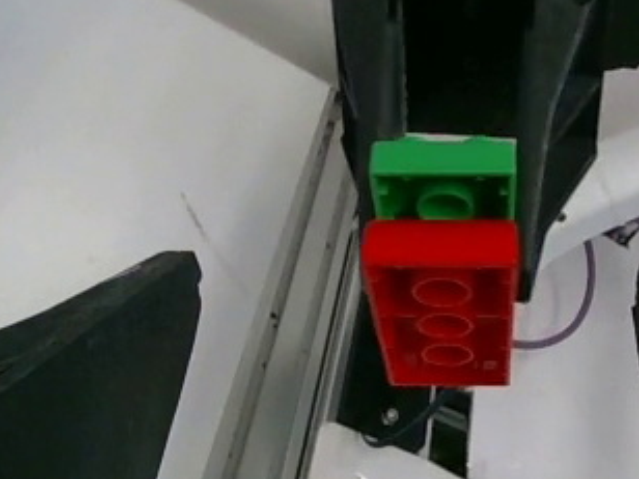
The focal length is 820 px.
Input: Quick one: depth of the spot at pixel (x=79, y=241), in cm?
Output: 58.7
Input: Determine whether the spot at pixel (x=1, y=274) is located at a distance greater than 40 centimeters from the camera.
Output: Yes
Input: How far is the red lego at pixel (x=440, y=303) from me, looking through this camera, in cm?
Output: 17.9
Input: Looking at this photo, what's the depth of the spot at pixel (x=378, y=171), in cm?
Output: 17.5
Input: Which is farther from the spot the photo was taken from, the spot at pixel (x=77, y=92) or the spot at pixel (x=590, y=305)?
Output: spot at pixel (x=590, y=305)
Input: please estimate depth for the spot at pixel (x=550, y=399)
In cm, please.
Output: 70.8
Input: What's the depth to the spot at pixel (x=573, y=361), in cm?
Output: 74.9
